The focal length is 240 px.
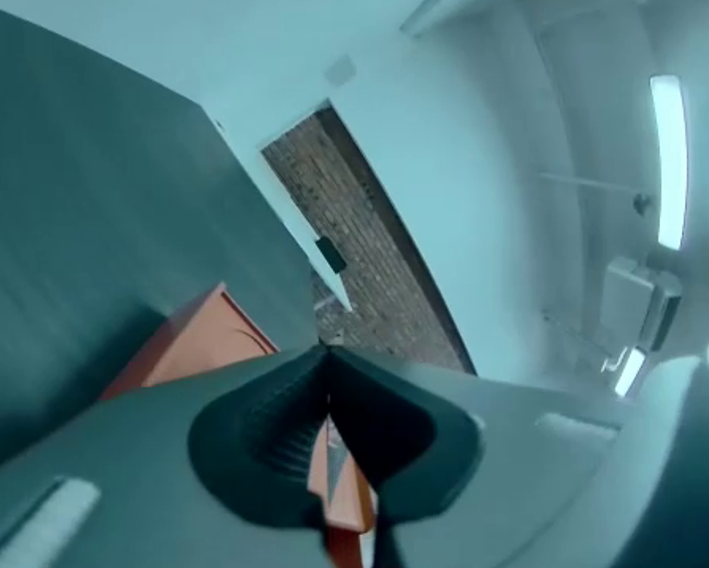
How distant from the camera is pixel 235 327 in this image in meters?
0.196

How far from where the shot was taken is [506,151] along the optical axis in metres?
1.794

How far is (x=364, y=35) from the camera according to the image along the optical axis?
2.890 ft

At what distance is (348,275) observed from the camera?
84.68 inches

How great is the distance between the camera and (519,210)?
2116 mm

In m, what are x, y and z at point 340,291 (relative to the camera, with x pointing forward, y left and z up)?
(1.304, 0.076, -0.040)

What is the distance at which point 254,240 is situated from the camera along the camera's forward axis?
0.541 metres

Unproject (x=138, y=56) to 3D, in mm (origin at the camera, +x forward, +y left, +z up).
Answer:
(236, 456, 460)

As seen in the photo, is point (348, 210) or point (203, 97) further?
point (348, 210)

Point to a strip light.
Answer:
(668, 162)

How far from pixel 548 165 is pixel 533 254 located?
998 millimetres

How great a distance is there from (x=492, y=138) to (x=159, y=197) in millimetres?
2371

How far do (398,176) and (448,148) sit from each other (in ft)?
1.610

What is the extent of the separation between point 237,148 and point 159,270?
0.870 m

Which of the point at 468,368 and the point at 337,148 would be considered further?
the point at 468,368

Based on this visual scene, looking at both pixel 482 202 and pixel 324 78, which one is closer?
pixel 324 78

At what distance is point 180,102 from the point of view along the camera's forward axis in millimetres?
452

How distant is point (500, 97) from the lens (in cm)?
153.8
